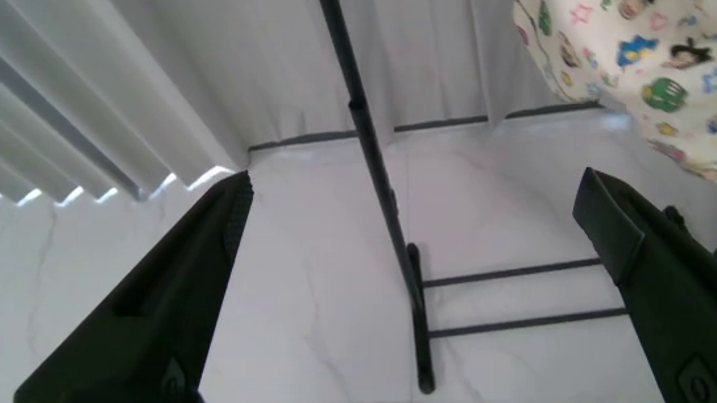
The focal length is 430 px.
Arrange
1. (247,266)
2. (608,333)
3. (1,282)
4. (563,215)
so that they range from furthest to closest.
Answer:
(1,282), (247,266), (563,215), (608,333)

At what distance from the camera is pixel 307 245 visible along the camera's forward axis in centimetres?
133.2

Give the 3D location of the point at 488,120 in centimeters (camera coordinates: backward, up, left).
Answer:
(-138.6, 26.7, -42.8)

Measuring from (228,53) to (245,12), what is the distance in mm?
153

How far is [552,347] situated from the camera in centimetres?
100.7

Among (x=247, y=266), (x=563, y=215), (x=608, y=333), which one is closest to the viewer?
(x=608, y=333)

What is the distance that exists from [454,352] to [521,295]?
23.0cm

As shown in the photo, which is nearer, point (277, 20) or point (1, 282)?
point (277, 20)

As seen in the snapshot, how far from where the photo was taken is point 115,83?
1.265m

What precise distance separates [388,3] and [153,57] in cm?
66.0

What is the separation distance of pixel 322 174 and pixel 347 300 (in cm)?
47.4

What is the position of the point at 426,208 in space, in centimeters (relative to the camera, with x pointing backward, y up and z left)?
(-131.1, -2.3, -21.0)

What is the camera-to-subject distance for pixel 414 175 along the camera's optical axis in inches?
54.83

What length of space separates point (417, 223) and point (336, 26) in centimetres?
90.4

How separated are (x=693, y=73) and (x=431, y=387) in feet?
2.718

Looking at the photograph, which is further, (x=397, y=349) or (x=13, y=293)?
(x=13, y=293)

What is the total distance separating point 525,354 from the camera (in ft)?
3.322

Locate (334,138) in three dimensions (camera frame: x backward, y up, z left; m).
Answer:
(-1.553, 0.226, 0.087)

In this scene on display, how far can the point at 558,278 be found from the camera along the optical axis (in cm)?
109.6

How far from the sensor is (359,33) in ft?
4.031

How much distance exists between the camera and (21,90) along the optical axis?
126.6 cm

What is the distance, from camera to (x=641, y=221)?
167 millimetres

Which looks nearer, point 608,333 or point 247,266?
point 608,333
